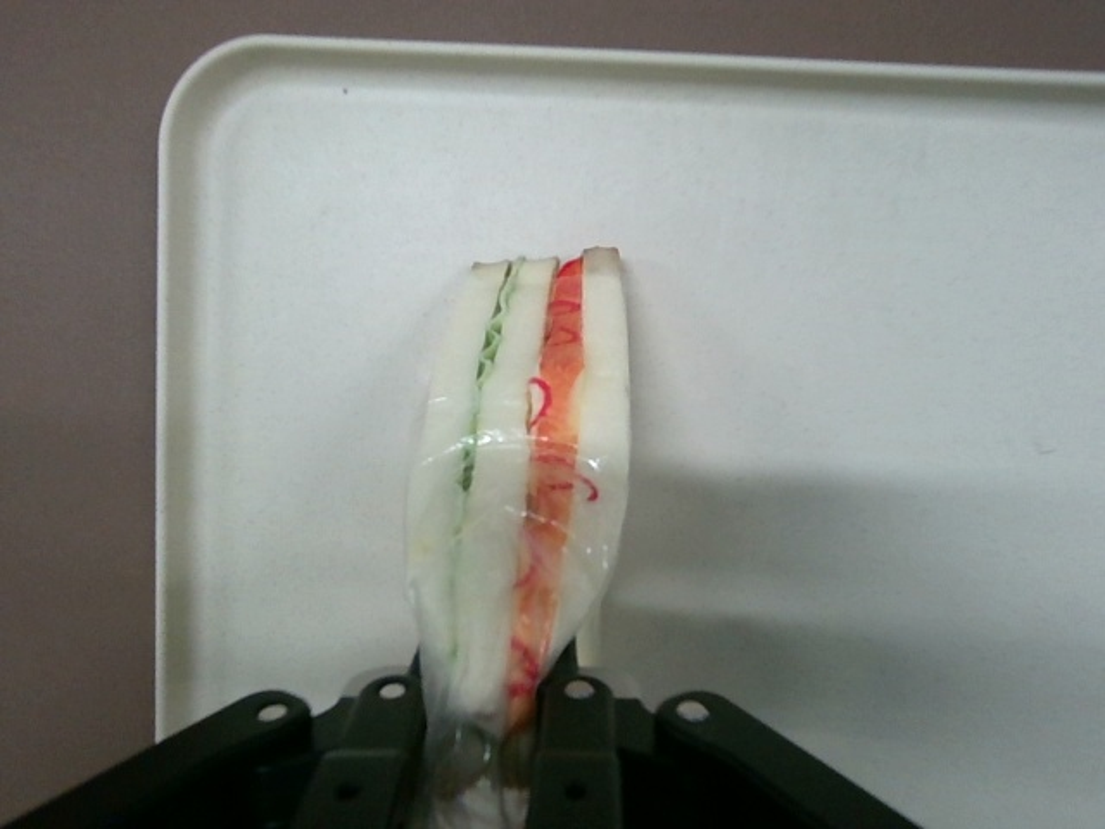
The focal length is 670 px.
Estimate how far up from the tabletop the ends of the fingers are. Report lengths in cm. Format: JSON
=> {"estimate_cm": 6.0}
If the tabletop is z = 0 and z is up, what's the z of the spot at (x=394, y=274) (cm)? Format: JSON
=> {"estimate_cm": 0.0}
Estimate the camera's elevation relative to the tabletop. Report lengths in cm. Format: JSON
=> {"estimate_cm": 21.6}
